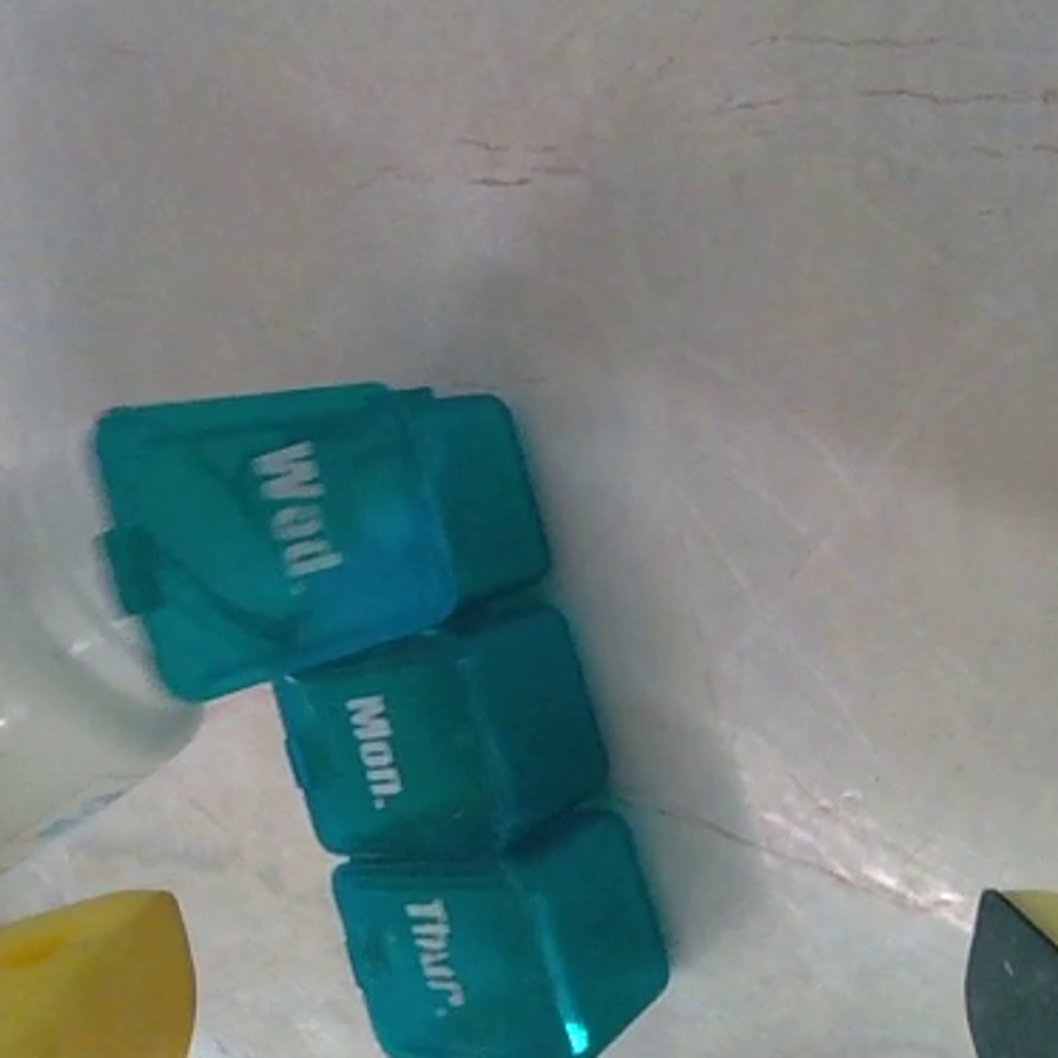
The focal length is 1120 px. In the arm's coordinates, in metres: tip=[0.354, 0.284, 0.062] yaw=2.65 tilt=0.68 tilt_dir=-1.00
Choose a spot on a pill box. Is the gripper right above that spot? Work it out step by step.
Pill box: pixel (439, 738)
Going straight down, the gripper lands at: (821, 768)
Gap right in the picture: about -0.039 m
Gap up in the picture: about 0.004 m
Picture right, in the arm's axes = (cos(yaw), sin(yaw)) = (cos(2.65), sin(2.65)) = (-0.882, 0.472)
Picture up, in the arm's axes = (-sin(yaw), cos(yaw)) = (-0.472, -0.882)
Move = gap right * picture right + gap up * picture up = -0.039 * (-0.882, 0.472) + 0.004 * (-0.472, -0.882) = (0.033, -0.022) m
Target = tip + move = (0.354, 0.284) + (0.033, -0.022) = (0.387, 0.262) m
Distance to move = sqrt(0.033^2 + (-0.022)^2) = 0.040 m
Lined up (within 0.02 m)? 0.040 >= 0.02, so no
